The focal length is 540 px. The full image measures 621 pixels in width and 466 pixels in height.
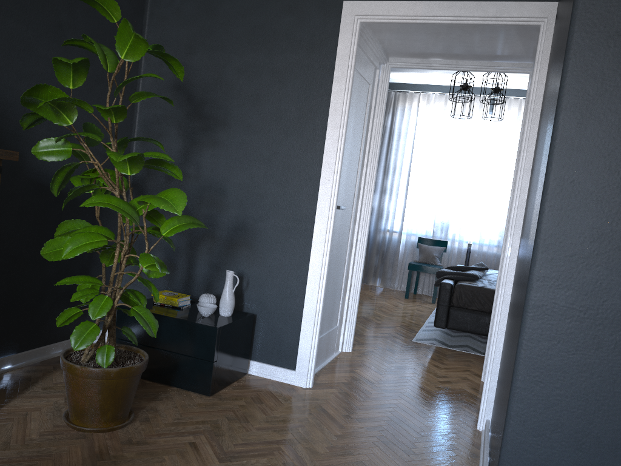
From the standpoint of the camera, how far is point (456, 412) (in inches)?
125

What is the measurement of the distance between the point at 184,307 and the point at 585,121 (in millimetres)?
2347

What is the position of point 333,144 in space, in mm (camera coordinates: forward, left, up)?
(3131, -132, 564)

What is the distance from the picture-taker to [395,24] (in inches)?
127

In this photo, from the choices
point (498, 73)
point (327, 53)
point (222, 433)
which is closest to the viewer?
point (222, 433)

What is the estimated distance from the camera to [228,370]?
306cm

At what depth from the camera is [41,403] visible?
8.42 feet

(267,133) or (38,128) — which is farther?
(267,133)

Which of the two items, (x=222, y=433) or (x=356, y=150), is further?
(x=356, y=150)

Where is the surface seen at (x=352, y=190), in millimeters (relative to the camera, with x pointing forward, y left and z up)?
(3815, -299, 360)

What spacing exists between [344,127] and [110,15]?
1.36 m

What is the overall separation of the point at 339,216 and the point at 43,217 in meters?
1.78

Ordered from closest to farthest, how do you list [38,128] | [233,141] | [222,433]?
[222,433] < [38,128] < [233,141]

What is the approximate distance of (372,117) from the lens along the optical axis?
3941 mm

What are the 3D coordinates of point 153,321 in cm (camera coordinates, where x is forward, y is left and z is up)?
(235, 69, -35)

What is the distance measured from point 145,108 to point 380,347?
255 centimetres

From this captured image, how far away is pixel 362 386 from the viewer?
3.39 metres

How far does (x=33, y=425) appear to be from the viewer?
92.3 inches

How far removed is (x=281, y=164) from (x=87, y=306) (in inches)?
60.5

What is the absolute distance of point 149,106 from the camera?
11.7 ft

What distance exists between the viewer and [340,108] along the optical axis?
3.11m

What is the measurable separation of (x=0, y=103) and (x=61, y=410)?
152cm
